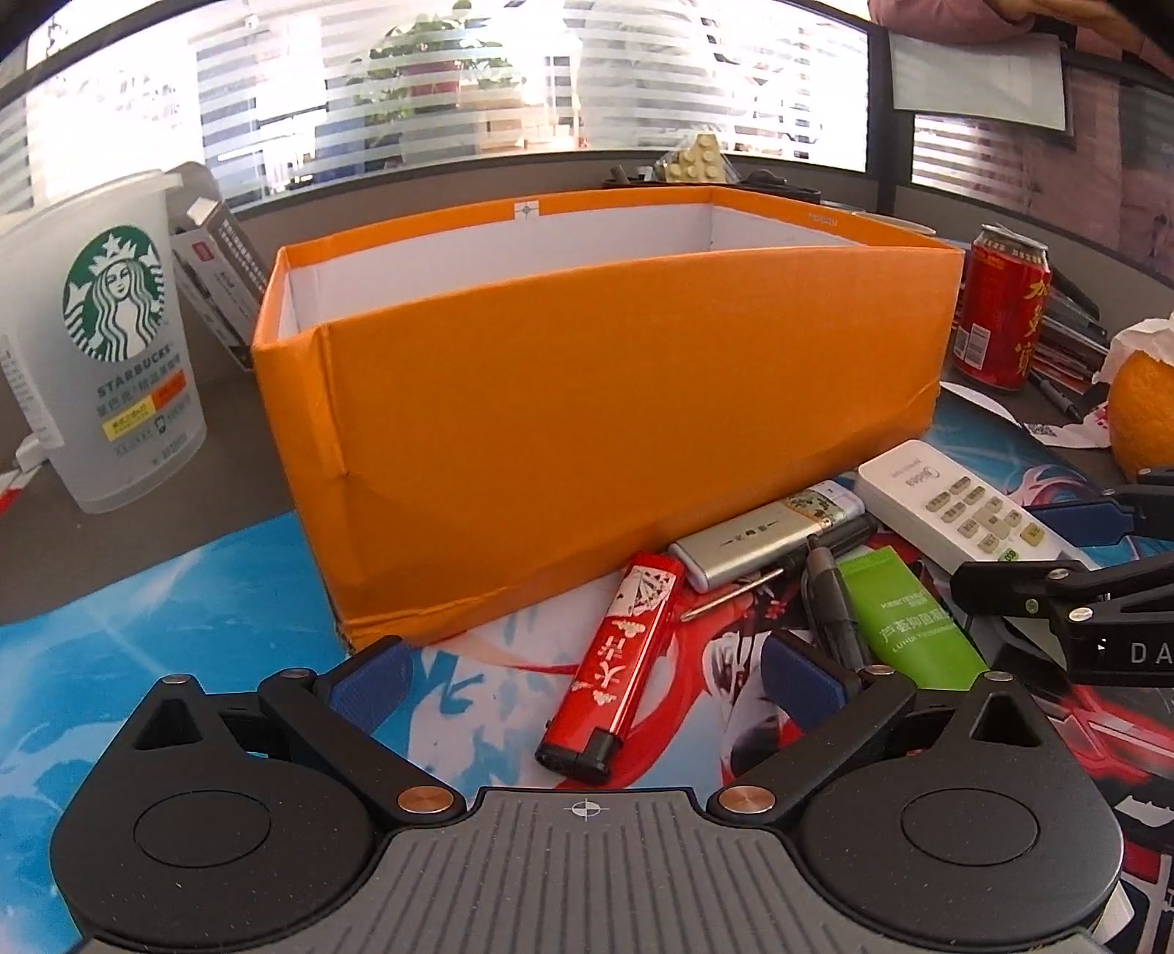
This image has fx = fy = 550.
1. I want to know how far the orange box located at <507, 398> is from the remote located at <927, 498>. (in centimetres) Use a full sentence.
Measured in 3D, the distance from the orange box located at <507, 398> to the remote located at <927, 498> is 16.5 centimetres.
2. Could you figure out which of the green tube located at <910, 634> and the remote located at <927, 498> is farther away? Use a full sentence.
Of the green tube located at <910, 634> and the remote located at <927, 498>, the camera is farther from the remote.
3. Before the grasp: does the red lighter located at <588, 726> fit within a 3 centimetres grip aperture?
yes
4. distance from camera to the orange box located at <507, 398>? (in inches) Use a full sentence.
In this image, the depth of the orange box located at <507, 398> is roughly 5.1 inches.
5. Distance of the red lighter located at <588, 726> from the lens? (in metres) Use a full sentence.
The red lighter located at <588, 726> sits 0.131 metres from the camera.
